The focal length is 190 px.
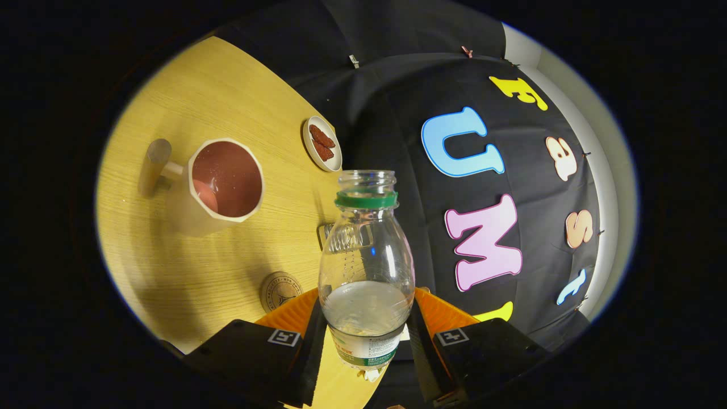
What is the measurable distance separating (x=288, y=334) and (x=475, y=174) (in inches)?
27.99

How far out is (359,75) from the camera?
709mm

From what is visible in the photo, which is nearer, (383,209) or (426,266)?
(383,209)

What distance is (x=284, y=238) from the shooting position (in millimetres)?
342

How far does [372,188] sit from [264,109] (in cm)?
48.6

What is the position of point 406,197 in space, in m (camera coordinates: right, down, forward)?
(0.138, -0.058, 0.647)

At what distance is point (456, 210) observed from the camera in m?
0.599

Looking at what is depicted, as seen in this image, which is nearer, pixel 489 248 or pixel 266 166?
pixel 266 166

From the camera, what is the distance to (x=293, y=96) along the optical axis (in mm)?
536

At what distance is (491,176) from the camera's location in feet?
1.868

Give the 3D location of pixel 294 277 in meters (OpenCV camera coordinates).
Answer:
(-0.143, 0.145, 0.321)

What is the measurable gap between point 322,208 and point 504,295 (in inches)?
31.30

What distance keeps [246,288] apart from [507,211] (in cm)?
78.5

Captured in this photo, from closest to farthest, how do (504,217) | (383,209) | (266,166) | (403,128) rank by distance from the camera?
1. (383,209)
2. (266,166)
3. (504,217)
4. (403,128)

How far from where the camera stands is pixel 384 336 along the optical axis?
0.299ft

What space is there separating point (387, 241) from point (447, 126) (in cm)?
72.7

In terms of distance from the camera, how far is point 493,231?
56.0cm

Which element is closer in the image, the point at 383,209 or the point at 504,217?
the point at 383,209

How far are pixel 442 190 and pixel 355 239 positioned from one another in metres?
0.596

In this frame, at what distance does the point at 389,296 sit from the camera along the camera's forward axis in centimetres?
9.0

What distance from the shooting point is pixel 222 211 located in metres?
0.183

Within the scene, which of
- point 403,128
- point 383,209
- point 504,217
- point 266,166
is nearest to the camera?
point 383,209

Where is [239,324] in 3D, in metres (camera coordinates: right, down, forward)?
(-0.066, 0.066, 0.060)
